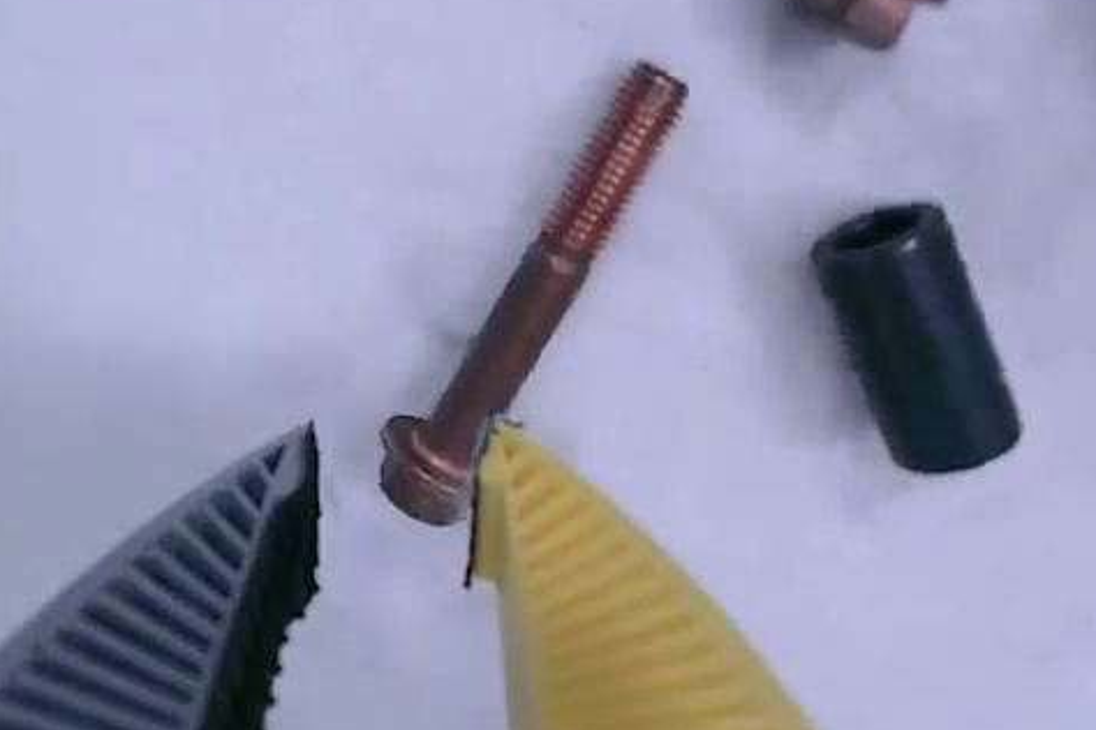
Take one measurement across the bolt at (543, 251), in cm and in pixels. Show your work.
Real size ≈ 7.5 cm
Endpoints: (402, 510), (645, 64)
Size in pixels = √((645 - 402)² + (510 - 64)²) = 508 px
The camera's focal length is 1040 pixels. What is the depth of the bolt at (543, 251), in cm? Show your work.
Distance from the camera = focal length × real size / size in pixels = 1040 × 7.5 / 508 = 15.4 cm
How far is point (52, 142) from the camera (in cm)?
16.6
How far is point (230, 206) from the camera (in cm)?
16.5
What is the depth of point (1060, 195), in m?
0.146
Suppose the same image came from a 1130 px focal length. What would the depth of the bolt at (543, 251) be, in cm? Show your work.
Distance from the camera = focal length × real size / size in pixels = 1130 × 7.5 / 508 = 16.7 cm
